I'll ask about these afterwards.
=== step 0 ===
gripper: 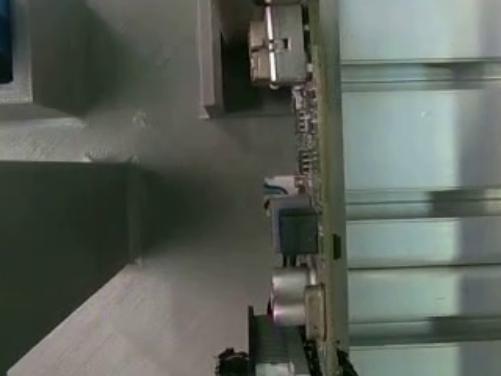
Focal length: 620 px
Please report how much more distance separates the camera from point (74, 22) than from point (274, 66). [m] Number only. 0.067
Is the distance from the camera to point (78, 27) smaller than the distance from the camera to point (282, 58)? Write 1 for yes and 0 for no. 0
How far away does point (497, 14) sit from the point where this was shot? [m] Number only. 0.189
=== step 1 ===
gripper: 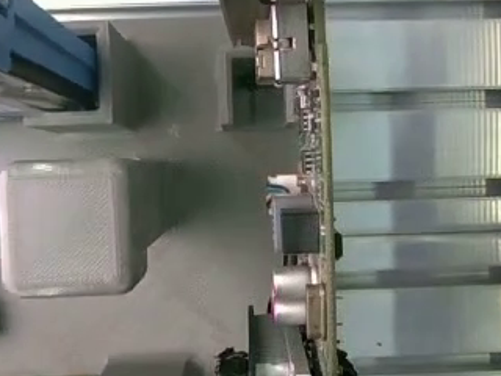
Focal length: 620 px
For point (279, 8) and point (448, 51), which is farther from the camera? point (448, 51)
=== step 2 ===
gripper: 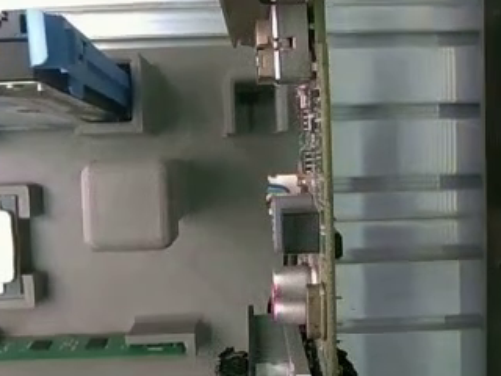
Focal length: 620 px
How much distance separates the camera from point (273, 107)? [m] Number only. 0.320
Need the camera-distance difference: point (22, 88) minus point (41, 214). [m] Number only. -0.145
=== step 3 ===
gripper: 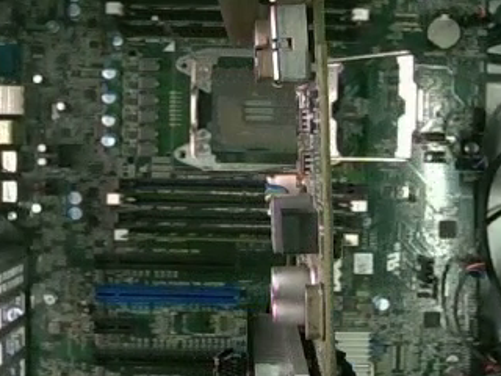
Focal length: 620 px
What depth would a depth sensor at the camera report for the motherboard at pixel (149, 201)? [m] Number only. 0.386
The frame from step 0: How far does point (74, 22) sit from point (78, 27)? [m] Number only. 0.003
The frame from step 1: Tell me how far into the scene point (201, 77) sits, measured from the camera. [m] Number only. 0.269
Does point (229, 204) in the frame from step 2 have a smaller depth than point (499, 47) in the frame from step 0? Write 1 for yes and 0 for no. 0
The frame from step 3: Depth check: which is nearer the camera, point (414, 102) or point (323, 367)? point (323, 367)
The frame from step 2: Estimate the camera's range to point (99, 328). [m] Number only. 0.340
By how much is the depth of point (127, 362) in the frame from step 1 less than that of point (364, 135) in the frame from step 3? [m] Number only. 0.114
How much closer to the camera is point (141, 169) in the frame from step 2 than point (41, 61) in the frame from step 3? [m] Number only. 0.188
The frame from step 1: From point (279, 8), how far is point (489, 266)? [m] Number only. 0.205
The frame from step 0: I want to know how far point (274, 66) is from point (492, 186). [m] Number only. 0.111
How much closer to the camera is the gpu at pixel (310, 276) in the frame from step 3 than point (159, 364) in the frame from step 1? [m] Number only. 0.139
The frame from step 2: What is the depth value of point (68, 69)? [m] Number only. 0.194
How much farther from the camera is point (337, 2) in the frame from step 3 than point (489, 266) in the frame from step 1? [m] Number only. 0.100
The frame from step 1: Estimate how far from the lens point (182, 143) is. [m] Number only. 0.270
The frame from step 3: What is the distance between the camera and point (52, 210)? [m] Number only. 0.390
